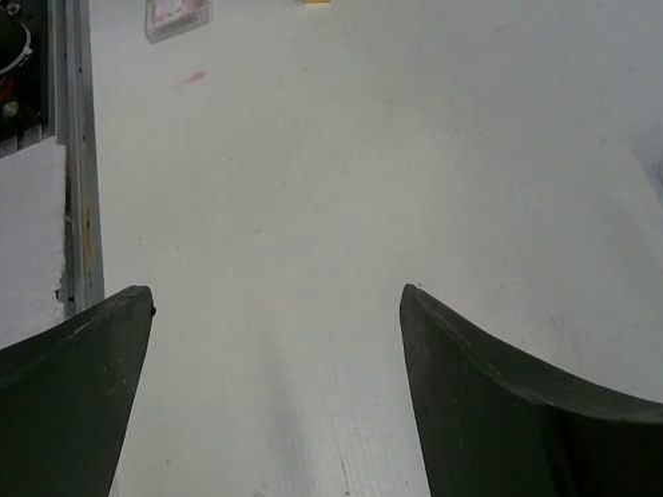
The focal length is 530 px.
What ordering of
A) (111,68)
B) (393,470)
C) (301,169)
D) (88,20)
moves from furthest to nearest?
(88,20) → (111,68) → (301,169) → (393,470)

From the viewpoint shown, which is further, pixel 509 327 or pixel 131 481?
pixel 131 481

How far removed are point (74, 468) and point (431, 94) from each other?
350 millimetres

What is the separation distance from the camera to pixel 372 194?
0.37 metres

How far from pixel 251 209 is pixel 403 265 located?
0.12 m

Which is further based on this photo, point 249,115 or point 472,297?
point 249,115

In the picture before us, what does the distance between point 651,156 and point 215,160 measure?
0.30 metres

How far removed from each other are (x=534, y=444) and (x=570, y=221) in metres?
0.29

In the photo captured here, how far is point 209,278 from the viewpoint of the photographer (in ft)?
1.25

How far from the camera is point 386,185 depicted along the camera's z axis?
37.0 cm

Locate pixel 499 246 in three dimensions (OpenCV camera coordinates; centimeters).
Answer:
(10.4, -0.1, 33.3)

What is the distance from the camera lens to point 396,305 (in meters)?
0.34

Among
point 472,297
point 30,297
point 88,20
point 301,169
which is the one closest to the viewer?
point 472,297

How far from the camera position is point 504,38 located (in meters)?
0.39

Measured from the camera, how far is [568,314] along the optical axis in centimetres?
30.9

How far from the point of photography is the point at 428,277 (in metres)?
0.34

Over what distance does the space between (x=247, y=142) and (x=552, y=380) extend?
0.36m

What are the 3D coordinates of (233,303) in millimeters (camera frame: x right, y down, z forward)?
(-70, 39, 369)

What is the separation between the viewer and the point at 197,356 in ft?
1.19

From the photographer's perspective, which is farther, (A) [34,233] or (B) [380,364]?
(A) [34,233]

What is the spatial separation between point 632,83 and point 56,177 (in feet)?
1.52

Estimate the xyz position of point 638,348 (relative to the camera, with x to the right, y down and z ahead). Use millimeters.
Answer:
(166, 54, 294)

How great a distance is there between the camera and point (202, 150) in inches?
16.79
